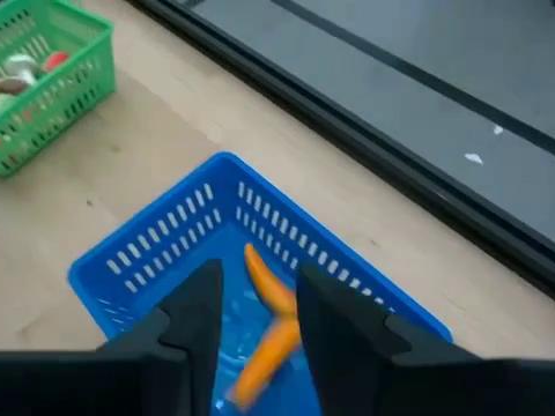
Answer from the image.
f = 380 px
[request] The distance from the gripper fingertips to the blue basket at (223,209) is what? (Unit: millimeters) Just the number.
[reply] 138
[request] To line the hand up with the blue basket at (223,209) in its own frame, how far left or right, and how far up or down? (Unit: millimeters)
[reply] 12 to the left; 31 down
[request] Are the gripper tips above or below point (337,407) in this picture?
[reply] above
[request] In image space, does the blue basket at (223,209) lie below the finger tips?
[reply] no
